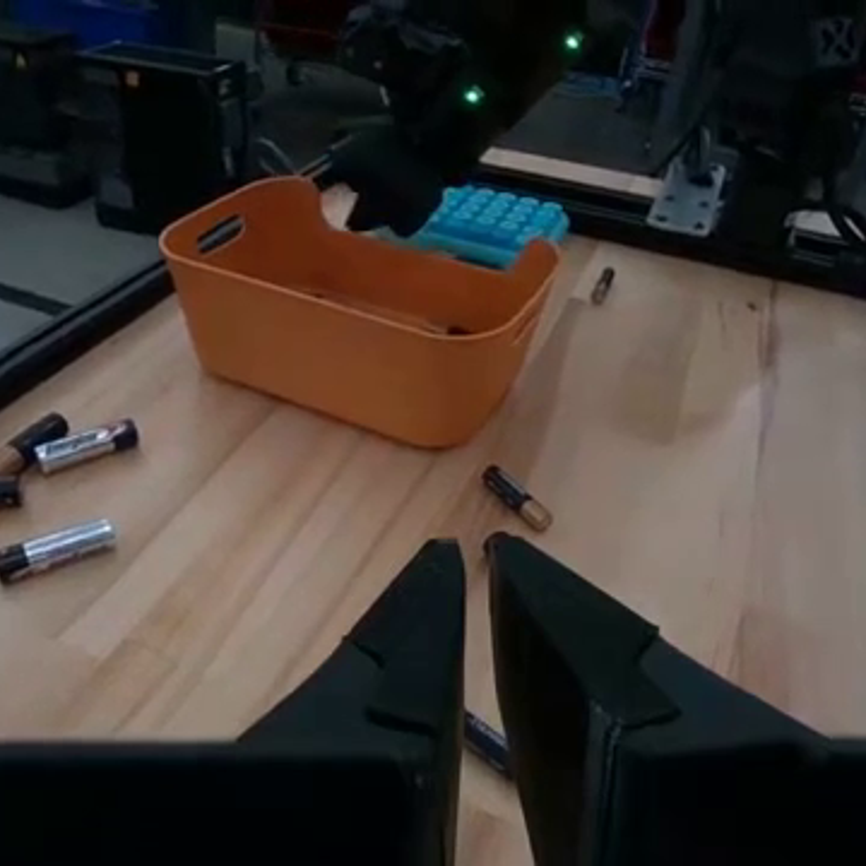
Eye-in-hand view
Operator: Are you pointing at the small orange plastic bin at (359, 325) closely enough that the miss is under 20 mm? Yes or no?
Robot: No.
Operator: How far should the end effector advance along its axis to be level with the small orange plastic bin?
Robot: 274 mm.
